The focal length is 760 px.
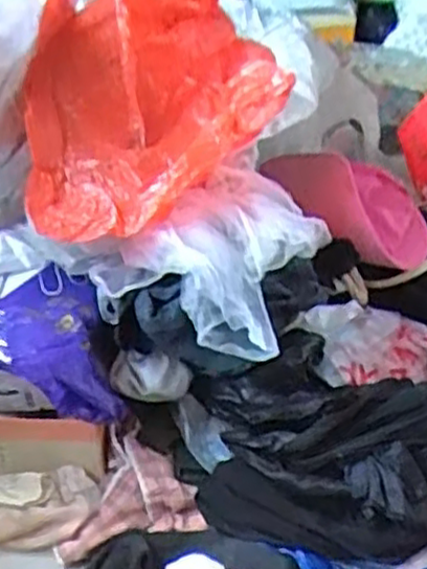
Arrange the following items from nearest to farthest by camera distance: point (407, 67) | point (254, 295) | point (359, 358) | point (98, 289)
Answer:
1. point (254, 295)
2. point (98, 289)
3. point (359, 358)
4. point (407, 67)

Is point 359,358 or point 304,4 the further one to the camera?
point 304,4

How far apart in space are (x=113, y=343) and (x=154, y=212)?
24.4 cm

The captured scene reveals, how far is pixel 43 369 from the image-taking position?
990 mm

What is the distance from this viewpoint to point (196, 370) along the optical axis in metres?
1.133

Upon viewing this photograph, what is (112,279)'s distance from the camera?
3.408 feet

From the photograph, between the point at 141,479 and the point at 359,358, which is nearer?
the point at 141,479

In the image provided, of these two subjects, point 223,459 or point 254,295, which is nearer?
point 254,295

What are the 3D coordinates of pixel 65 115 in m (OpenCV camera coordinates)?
(-0.215, -0.243, 1.114)

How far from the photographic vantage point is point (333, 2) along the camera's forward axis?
2.081 metres

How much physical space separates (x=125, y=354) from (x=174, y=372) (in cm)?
7.9

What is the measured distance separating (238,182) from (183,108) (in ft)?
0.455

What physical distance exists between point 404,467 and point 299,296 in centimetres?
27.6

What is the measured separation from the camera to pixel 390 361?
1190mm

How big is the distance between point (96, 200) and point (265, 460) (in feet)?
1.349

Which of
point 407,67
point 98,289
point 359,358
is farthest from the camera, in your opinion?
point 407,67

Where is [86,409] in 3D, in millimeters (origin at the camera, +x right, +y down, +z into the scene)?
(-175, 172, 1026)

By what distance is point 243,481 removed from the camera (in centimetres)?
101.6

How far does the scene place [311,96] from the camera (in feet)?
4.342

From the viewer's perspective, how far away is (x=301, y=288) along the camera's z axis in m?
1.072

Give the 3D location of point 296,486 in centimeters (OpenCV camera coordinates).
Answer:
(10.9, 26.4, 98.1)

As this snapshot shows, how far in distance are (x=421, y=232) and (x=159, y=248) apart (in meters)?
0.564

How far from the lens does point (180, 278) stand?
3.284ft
